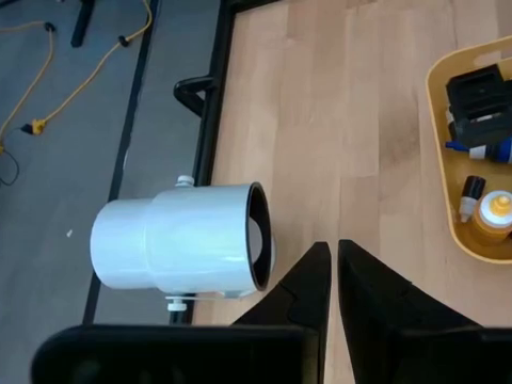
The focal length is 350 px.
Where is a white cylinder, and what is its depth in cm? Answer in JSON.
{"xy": [178, 254], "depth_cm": 29.9}
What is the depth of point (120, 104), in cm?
195.3
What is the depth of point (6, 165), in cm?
218.4
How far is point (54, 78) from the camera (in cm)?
227.8
